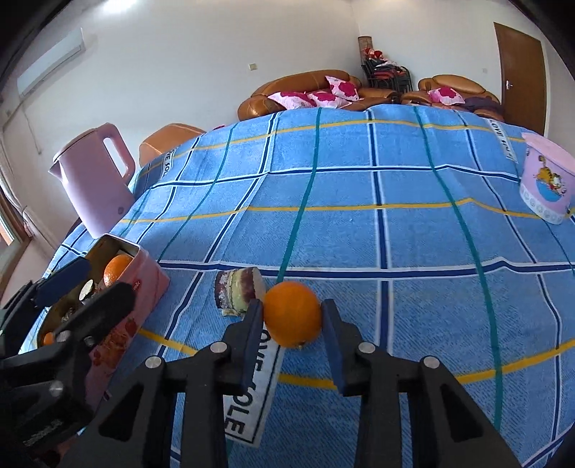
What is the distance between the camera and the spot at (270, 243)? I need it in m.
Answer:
0.198 m
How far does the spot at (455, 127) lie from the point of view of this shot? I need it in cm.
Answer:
21.8 cm
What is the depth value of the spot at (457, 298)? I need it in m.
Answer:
0.114 m
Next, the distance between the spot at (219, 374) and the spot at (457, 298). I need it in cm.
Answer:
14.7 cm
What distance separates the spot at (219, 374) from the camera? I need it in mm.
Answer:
66 mm
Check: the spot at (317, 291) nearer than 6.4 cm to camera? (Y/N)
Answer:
N
